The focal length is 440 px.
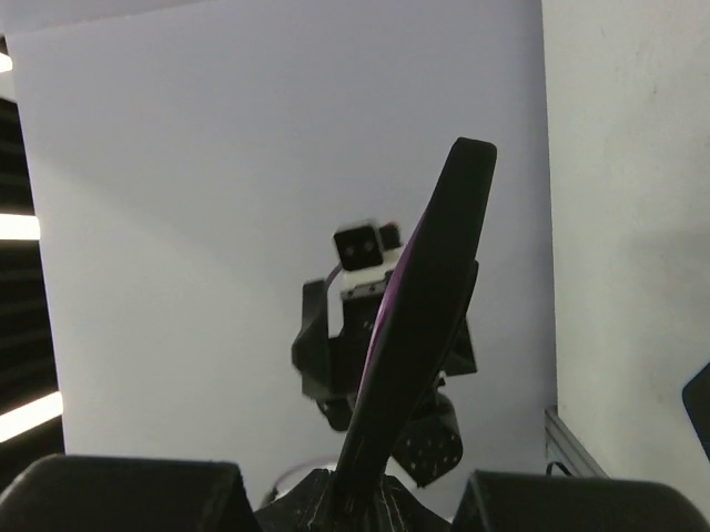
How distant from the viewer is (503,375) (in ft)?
1.723

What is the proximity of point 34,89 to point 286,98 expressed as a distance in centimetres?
31.6

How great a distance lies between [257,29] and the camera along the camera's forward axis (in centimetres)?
48.6

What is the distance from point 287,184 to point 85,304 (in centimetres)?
30.9

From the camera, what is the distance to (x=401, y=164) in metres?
0.497

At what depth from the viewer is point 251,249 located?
1.758 feet

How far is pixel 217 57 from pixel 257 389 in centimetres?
40.3

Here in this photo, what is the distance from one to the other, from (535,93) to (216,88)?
0.359 m

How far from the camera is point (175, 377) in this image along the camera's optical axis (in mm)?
569

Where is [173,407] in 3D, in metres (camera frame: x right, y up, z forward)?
(-0.237, -0.190, 0.575)

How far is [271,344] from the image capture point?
21.45 inches

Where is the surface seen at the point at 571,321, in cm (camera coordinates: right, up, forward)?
(23.5, -6.2, 46.6)

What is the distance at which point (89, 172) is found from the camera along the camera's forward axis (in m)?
0.541

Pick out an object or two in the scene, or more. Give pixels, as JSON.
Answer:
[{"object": "case", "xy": [427, 321]}]

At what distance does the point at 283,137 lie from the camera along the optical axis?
507mm
